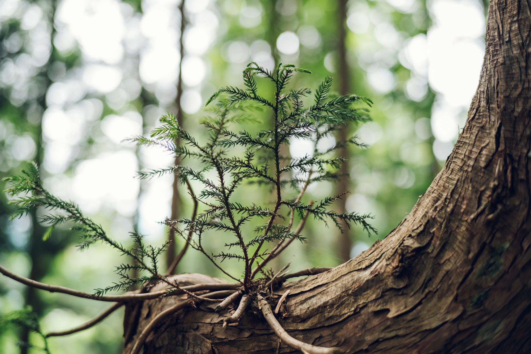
Give an estimate of the overall length of the curved branch near (88, 322). Tell me briefly. It's 0.085 m long.
How much jaw opening does the curved branch near (88, 322) require? Tell me briefly. Roughly 0.006 m.
